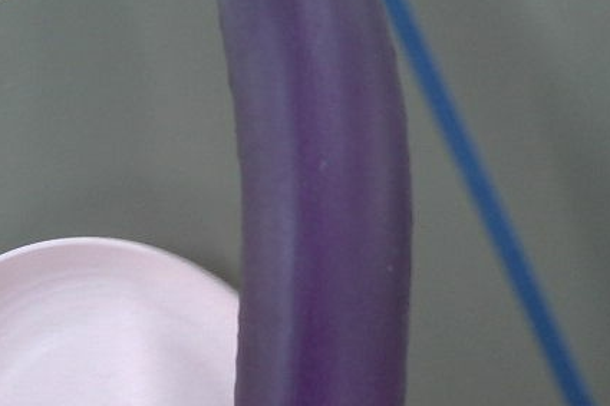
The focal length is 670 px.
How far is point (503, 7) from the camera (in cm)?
29.1
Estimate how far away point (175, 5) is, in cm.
31.4
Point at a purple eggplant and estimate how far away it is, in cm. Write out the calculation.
Location: (310, 55)
Opposite edges: (243, 245), (410, 243)
Size in pixels = √((410 − 243)² + (245 − 243)²) = 167 px
Actual size ≈ 2.6 cm
Depth = focal length × actual size / size in pixels = 670 × 2.6 / 167 = 10.4 cm
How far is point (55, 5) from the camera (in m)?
0.324
